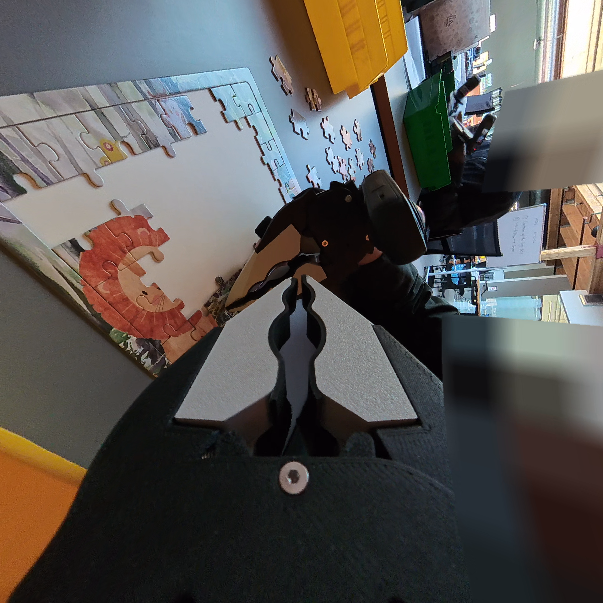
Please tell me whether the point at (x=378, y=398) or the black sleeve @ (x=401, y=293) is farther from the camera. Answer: The black sleeve @ (x=401, y=293), I'd say.
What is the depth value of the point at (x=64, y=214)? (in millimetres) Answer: I'd say 161 mm.
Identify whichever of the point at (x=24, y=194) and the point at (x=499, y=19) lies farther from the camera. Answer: The point at (x=499, y=19) is the more distant one.
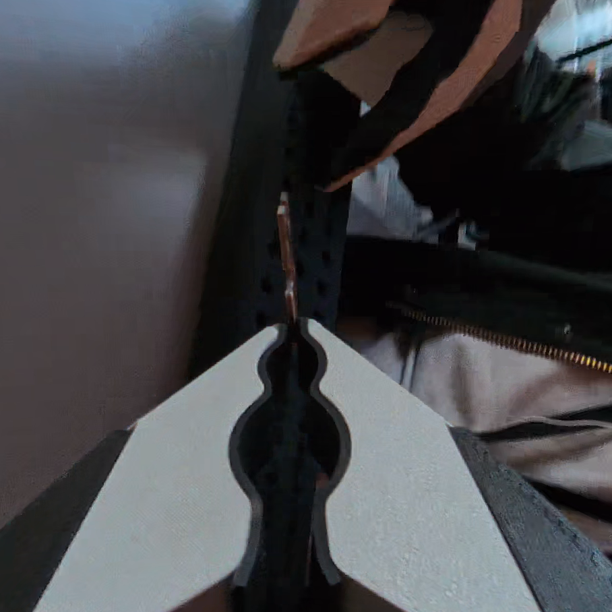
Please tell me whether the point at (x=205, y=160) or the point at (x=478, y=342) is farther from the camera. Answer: The point at (x=478, y=342), I'd say.
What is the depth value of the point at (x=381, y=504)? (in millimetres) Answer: I'd say 78 mm.
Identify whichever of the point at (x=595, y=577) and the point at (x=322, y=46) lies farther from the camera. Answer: The point at (x=322, y=46) is the more distant one.
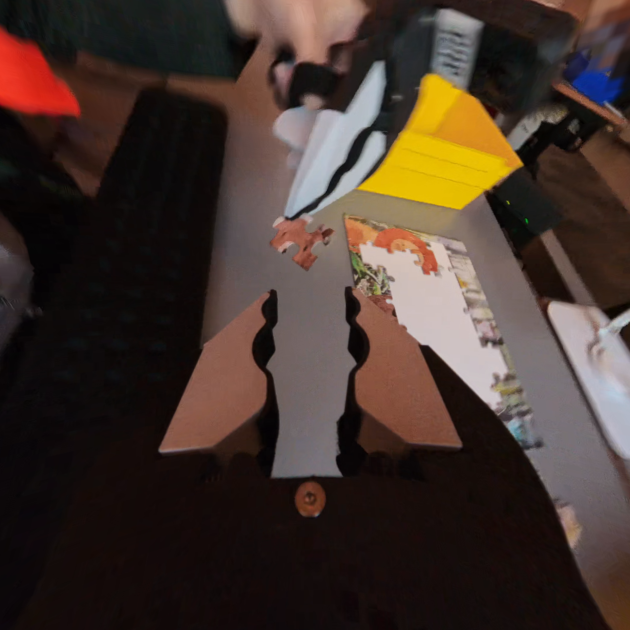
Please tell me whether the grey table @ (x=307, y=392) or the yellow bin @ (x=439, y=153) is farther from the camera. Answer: The yellow bin, I'd say.
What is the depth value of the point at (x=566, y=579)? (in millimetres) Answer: I'd say 44 mm.
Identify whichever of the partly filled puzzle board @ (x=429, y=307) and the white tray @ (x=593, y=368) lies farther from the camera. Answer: The white tray is the more distant one.
